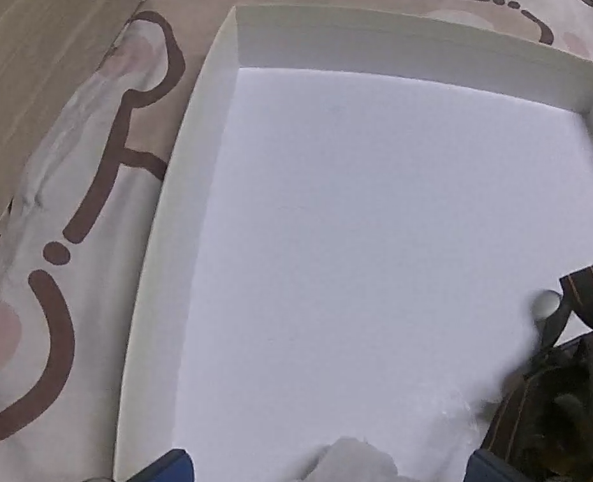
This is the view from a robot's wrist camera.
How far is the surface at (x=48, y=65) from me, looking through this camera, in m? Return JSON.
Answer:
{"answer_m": 0.363}
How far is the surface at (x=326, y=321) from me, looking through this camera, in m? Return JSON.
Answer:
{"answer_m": 0.218}
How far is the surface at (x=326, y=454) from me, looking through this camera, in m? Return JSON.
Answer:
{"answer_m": 0.165}
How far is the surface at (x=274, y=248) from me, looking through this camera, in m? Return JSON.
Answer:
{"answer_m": 0.239}
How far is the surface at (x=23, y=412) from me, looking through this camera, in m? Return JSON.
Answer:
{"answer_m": 0.176}
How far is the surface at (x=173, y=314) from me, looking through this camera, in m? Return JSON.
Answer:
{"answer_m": 0.201}
